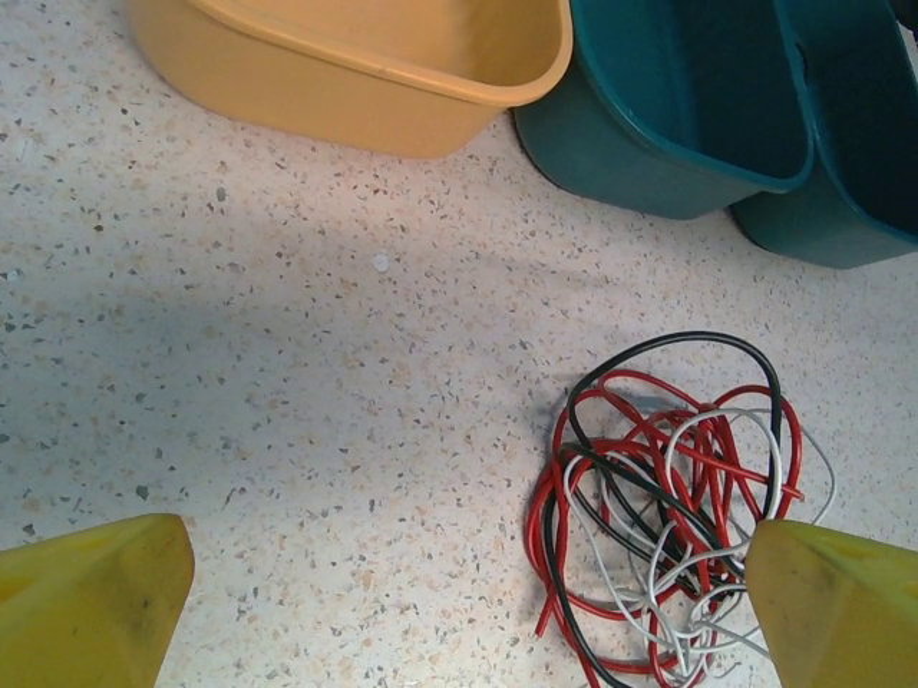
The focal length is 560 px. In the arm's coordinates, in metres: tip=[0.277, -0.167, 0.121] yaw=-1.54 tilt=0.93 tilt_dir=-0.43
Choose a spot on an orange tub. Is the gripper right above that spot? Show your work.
Orange tub: pixel (403, 78)
Where the gripper would land: (298, 539)
Offset right in the image ≈ 0.002 m
Offset up in the image ≈ 0.137 m
Image right, in the arm's axes = (cos(yaw), sin(yaw)) = (cos(-1.54), sin(-1.54)) = (0.031, -1.000)
Image up, in the arm's axes = (-sin(yaw), cos(yaw)) = (1.000, 0.031)
Move = offset right * image right + offset up * image up = 0.002 * (0.031, -1.000) + 0.137 * (1.000, 0.031) = (0.137, 0.002) m
New position = tip + move = (0.277, -0.167) + (0.137, 0.002) = (0.414, -0.165) m
Distance to move = sqrt(0.137^2 + 0.002^2) = 0.137 m
Lined up (within 0.02 m)? 0.137 >= 0.02, so no
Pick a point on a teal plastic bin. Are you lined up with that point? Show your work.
Teal plastic bin: pixel (670, 118)
Where the gripper would land: (298, 539)
Offset right in the image ≈ 0.204 m
Offset up in the image ≈ 0.248 m
Image right, in the arm's axes = (cos(yaw), sin(yaw)) = (cos(-1.54), sin(-1.54)) = (0.031, -1.000)
Image up, in the arm's axes = (-sin(yaw), cos(yaw)) = (1.000, 0.031)
Move = offset right * image right + offset up * image up = 0.204 * (0.031, -1.000) + 0.248 * (1.000, 0.031) = (0.254, -0.196) m
New position = tip + move = (0.277, -0.167) + (0.254, -0.196) = (0.531, -0.363) m
Distance to move = sqrt(0.254^2 + (-0.196)^2) = 0.321 m
Lined up (within 0.02 m)? 0.321 >= 0.02, so no
